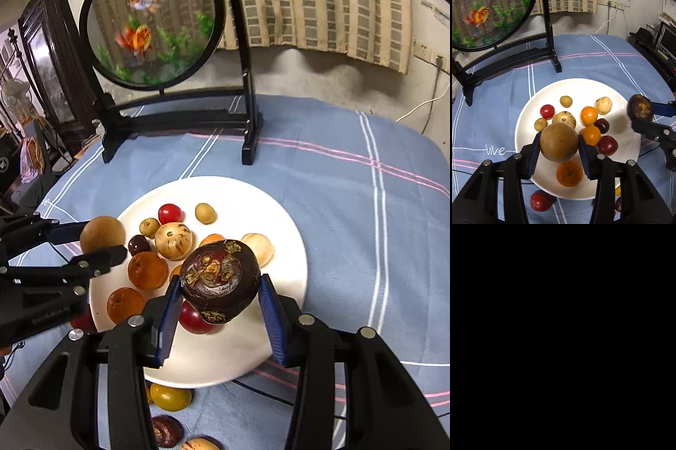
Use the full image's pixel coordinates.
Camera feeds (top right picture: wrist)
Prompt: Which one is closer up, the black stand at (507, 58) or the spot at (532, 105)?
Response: spot at (532, 105)

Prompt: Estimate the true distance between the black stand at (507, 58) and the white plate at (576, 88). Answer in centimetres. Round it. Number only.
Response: 24

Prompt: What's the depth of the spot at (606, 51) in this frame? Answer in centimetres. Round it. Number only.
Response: 34

